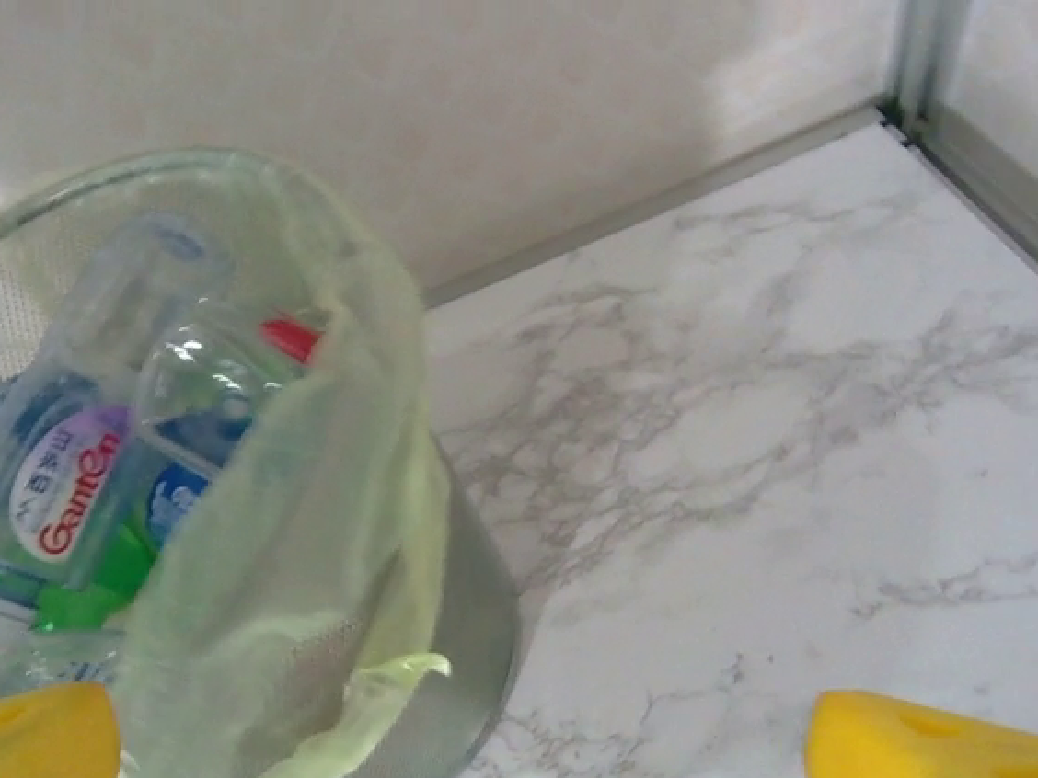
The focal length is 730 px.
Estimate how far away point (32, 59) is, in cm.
42.4
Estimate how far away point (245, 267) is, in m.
0.337
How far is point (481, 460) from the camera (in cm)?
51.5
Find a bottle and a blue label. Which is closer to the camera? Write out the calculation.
Bottle: pixel (35, 510), depth ~ 25.2 cm
Blue label: pixel (177, 486), depth ~ 28.3 cm
Comparison: 25.2 < 28.3
Answer: bottle
